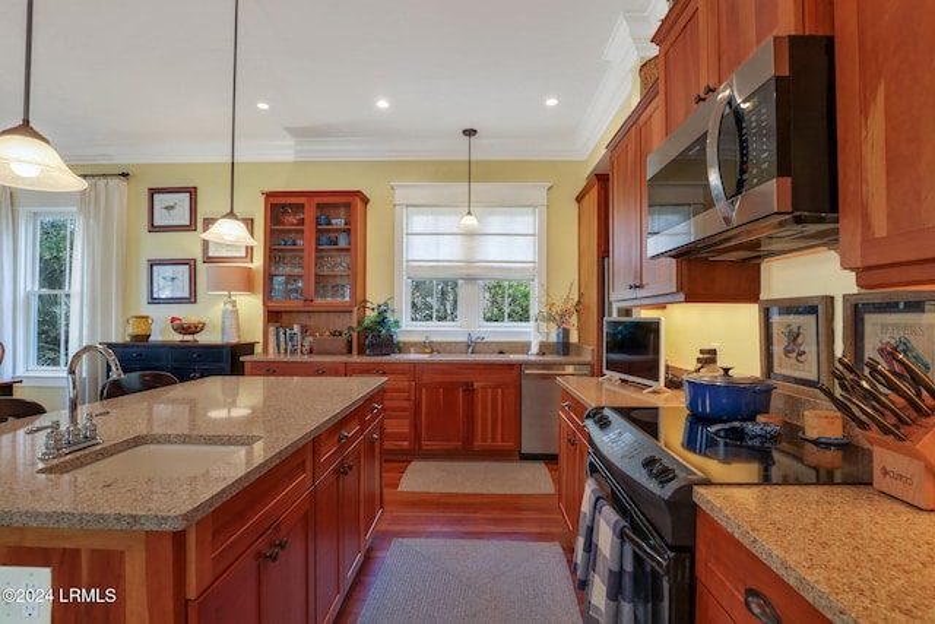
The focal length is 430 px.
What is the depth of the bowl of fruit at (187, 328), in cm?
423.0
